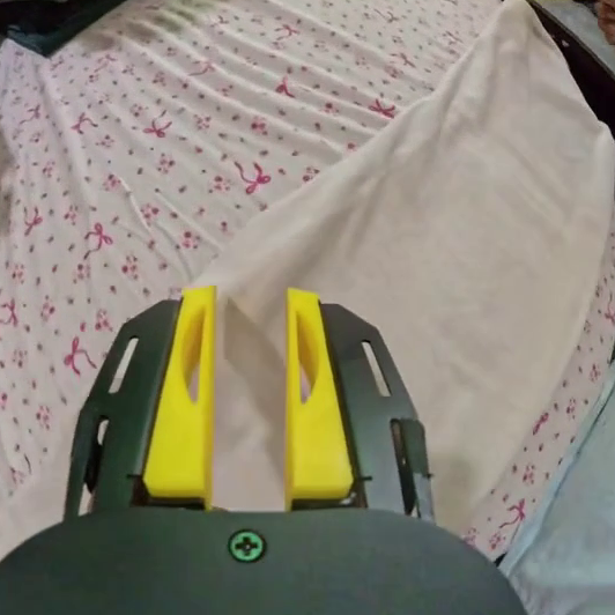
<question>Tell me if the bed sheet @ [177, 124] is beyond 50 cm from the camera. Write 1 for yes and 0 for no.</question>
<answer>0</answer>
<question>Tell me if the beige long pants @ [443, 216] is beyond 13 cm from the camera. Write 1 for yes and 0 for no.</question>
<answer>1</answer>
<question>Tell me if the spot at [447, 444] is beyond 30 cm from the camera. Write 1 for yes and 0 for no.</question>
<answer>0</answer>
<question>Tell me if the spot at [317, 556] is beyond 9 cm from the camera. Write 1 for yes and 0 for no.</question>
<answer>0</answer>
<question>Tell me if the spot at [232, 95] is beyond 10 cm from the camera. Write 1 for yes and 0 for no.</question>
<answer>1</answer>
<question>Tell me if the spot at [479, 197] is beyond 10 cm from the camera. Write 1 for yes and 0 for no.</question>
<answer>1</answer>
